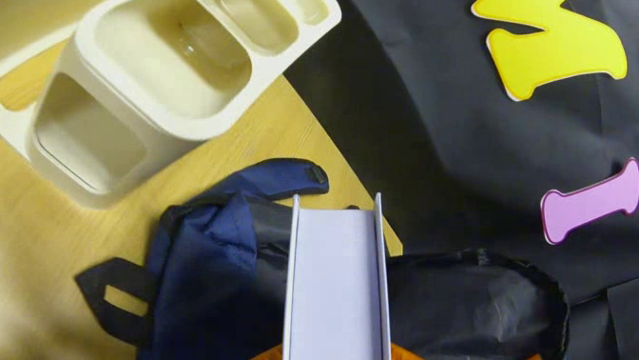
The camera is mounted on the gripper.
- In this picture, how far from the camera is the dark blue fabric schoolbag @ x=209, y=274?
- It's roughly 21.4 cm from the lens.
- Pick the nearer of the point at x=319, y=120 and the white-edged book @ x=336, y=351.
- The white-edged book @ x=336, y=351 is closest.
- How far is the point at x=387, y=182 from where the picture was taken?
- Roughly 59.1 cm from the viewpoint.
